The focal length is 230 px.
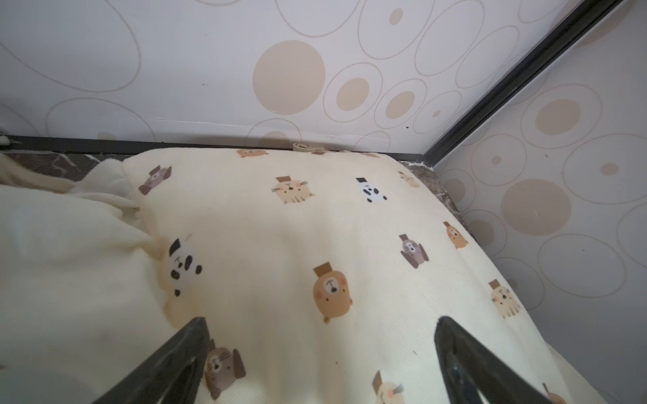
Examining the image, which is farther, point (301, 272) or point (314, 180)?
point (314, 180)

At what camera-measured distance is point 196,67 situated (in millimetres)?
272

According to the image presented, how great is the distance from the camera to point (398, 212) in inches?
9.13

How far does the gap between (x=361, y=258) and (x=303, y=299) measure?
0.06 m

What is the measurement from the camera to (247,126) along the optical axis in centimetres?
35.8

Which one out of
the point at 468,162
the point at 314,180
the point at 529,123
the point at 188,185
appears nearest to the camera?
the point at 188,185

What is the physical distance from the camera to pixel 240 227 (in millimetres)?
180

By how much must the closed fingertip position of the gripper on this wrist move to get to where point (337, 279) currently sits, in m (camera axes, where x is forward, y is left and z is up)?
(0.078, -0.012, -0.006)

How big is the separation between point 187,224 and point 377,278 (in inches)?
6.02

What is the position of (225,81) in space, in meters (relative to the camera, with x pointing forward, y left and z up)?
(0.296, 0.125, 0.147)

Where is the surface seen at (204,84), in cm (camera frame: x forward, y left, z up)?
(29.0, 15.0, 14.0)

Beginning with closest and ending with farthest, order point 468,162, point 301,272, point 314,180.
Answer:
point 301,272
point 314,180
point 468,162

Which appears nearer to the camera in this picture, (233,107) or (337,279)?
(337,279)

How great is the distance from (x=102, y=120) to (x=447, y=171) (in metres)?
0.68

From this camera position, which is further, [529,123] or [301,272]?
[529,123]

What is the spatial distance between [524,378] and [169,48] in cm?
45.2

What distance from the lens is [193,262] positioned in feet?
0.53

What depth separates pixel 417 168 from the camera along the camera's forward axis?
53.3cm

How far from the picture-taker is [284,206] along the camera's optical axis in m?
0.20

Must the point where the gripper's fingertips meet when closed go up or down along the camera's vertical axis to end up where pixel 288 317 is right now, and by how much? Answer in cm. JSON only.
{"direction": "down", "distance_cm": 2.4}

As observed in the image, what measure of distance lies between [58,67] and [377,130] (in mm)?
457

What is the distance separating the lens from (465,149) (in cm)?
55.1

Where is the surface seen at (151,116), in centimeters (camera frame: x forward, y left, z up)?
(29.9, 22.4, 10.6)

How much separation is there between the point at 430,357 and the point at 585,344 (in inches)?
18.73

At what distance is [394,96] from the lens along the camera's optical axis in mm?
416

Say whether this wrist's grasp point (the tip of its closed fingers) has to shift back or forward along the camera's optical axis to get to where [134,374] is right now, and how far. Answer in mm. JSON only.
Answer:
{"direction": "back", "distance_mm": 30}

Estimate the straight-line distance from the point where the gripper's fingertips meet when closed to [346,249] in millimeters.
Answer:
94
